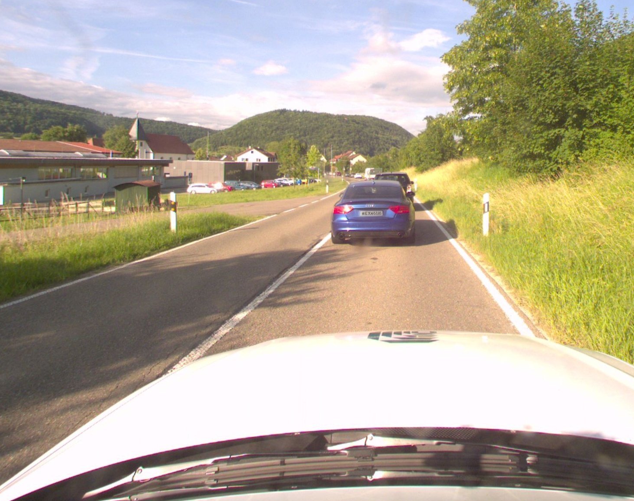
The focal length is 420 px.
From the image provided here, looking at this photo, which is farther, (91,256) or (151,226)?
(151,226)

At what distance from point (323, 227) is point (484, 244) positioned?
5348 mm

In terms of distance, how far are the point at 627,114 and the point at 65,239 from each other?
1665 cm

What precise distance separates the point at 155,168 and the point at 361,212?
239 feet

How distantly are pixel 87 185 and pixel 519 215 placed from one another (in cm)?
6103

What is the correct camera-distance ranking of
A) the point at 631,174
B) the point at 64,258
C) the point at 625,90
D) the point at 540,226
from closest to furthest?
the point at 64,258, the point at 540,226, the point at 631,174, the point at 625,90

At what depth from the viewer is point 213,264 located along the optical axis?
305 inches

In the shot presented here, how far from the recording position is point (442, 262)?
7.15 m

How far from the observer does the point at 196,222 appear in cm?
1215

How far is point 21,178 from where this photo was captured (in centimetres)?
5340

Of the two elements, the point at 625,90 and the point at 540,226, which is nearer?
the point at 540,226

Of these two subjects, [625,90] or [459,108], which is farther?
[459,108]

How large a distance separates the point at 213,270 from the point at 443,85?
21514mm

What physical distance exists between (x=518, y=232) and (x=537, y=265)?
281 centimetres

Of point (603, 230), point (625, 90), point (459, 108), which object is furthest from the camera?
point (459, 108)

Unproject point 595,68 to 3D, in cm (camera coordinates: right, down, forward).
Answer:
(1011, -633, 1288)

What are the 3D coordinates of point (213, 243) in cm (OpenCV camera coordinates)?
(-216, -22, 1005)

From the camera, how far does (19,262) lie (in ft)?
24.2

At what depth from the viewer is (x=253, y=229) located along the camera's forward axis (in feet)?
40.8

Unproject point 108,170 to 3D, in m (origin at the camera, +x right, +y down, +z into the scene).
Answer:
(-28.64, -11.71, 65.40)

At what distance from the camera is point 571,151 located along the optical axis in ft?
47.9

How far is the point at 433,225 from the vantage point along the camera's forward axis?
468 inches

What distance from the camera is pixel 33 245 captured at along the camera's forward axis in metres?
9.70
